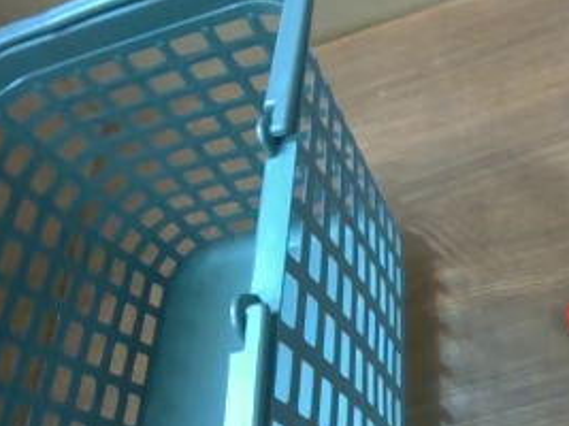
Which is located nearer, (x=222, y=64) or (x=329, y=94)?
(x=329, y=94)

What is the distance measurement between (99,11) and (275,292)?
28.1 centimetres

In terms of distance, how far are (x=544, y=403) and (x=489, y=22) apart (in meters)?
0.416

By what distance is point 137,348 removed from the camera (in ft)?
2.125

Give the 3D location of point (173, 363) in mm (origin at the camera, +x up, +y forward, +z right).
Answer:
(-134, 646, -95)

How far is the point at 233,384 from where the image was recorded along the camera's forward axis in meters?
0.278

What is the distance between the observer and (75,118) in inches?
22.58

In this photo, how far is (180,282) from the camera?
27.36 inches

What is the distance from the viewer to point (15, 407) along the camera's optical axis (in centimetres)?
53.0

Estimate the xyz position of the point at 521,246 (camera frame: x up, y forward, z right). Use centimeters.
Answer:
(-2.7, 54.7, 19.4)

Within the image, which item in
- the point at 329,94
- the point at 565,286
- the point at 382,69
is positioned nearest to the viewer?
the point at 329,94

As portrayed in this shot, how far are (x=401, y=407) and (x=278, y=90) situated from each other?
9.96 inches

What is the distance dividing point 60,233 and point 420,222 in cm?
29.6

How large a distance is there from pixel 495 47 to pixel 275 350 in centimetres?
49.8

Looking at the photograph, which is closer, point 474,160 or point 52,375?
point 52,375

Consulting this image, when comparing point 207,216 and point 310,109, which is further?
point 207,216

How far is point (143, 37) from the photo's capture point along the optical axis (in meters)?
0.504

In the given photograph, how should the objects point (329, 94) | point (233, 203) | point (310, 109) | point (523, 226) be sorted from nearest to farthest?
point (310, 109) → point (329, 94) → point (523, 226) → point (233, 203)

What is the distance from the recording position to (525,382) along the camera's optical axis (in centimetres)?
48.3

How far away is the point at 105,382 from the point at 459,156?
0.361m

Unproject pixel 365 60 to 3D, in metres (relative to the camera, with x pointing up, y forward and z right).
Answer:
(0.168, 0.772, 0.091)

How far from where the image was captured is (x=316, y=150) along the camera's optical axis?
0.400 meters

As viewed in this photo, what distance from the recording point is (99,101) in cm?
55.7
